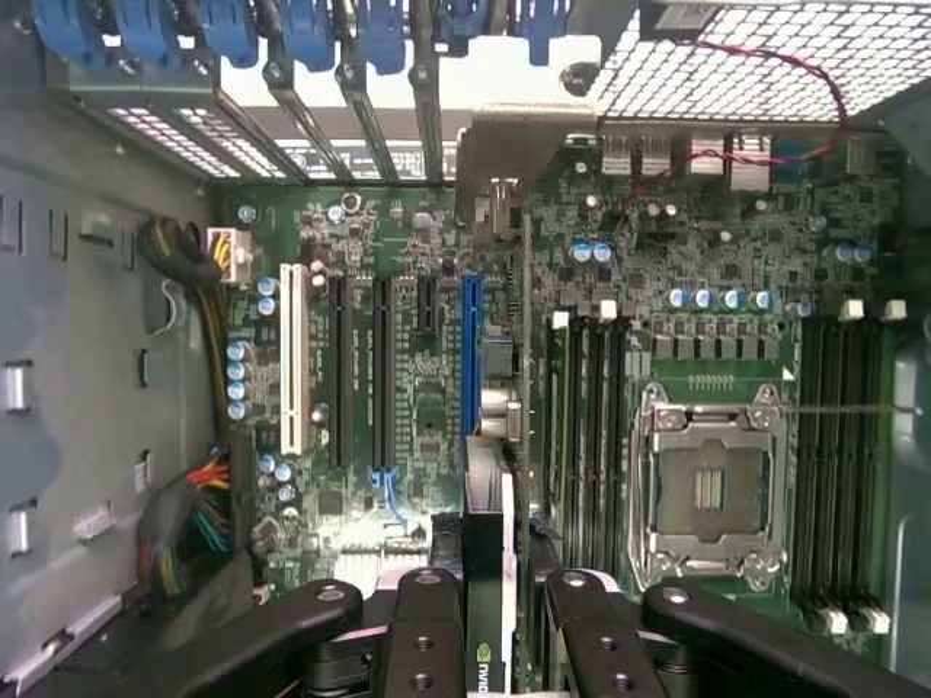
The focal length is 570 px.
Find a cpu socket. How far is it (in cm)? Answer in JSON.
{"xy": [706, 512], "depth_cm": 27.4}
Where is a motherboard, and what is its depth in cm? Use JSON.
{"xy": [709, 327], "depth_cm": 27.2}
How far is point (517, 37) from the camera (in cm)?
14.8
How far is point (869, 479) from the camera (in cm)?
27.3
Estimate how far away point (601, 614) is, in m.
0.094
